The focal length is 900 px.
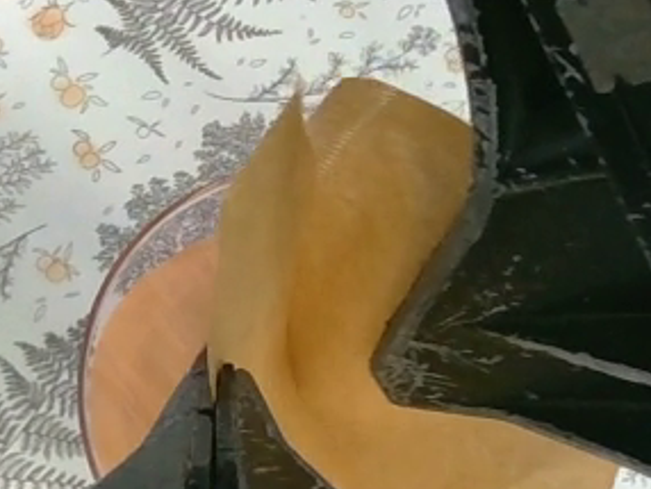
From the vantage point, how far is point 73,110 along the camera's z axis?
0.457 m

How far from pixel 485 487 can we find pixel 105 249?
0.282 metres

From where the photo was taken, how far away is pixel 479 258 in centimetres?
14.2

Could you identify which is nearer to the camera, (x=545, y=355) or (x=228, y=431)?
(x=228, y=431)

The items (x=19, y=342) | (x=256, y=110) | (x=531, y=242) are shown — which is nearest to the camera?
(x=531, y=242)

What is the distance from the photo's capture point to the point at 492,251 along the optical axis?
140 mm

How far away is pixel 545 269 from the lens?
0.140 m

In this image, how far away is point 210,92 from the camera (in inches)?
18.61

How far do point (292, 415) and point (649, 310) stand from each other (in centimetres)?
7.4

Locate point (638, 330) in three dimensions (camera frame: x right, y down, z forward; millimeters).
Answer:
(46, 13, 136)

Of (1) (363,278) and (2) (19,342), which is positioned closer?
(1) (363,278)

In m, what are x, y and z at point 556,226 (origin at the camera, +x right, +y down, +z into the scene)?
(0.032, -0.002, 0.131)

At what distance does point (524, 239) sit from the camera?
5.34 inches

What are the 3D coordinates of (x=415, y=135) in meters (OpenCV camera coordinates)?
(0.017, -0.021, 0.181)

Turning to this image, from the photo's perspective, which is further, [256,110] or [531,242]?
[256,110]

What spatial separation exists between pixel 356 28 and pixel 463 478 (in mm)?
341

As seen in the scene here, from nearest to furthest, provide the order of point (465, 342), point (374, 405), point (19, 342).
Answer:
1. point (465, 342)
2. point (374, 405)
3. point (19, 342)

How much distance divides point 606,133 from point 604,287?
4.3 centimetres

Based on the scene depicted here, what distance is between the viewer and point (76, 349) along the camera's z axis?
0.425 metres

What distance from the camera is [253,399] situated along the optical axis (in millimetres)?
131

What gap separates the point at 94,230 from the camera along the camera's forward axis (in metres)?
0.442

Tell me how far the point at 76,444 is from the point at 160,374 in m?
0.155
